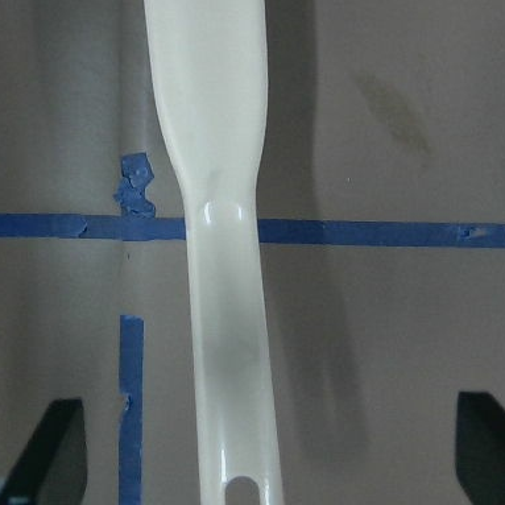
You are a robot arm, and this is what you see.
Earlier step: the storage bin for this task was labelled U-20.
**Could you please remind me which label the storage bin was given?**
U-20

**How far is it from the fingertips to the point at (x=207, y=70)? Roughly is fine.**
0.10 m

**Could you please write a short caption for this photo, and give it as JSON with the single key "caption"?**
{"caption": "A long white utensil lying on a grey-brown surface marked with blue tape"}

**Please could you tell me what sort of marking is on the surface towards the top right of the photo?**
A faint brownish stain

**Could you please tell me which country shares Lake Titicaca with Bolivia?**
Peru

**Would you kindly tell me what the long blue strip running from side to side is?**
It is a strip of blue adhesive tape stuck to the surface.

